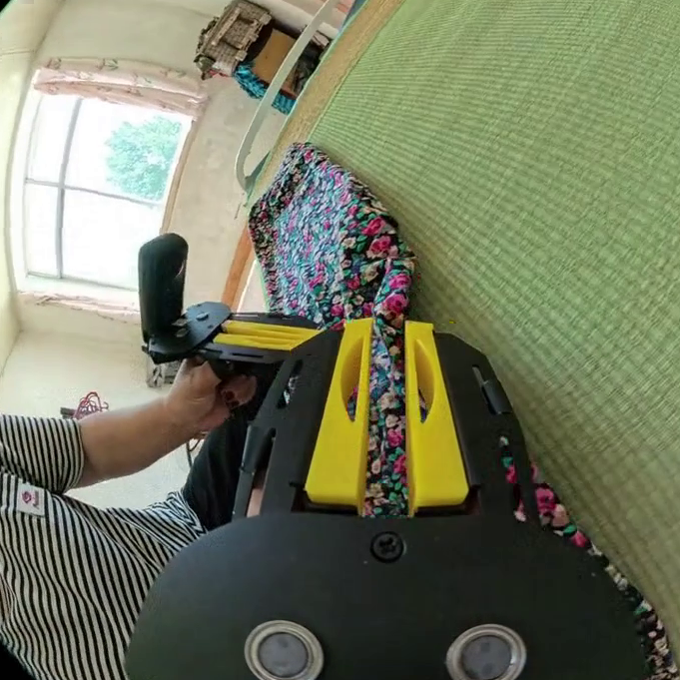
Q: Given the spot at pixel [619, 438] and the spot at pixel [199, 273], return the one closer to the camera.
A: spot at pixel [619, 438]
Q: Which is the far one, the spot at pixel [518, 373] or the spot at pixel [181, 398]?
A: spot at pixel [181, 398]
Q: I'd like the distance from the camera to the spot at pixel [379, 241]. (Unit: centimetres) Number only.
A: 17.8
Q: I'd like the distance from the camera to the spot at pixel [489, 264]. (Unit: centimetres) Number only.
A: 13.3
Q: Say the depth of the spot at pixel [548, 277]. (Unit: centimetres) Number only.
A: 10.6
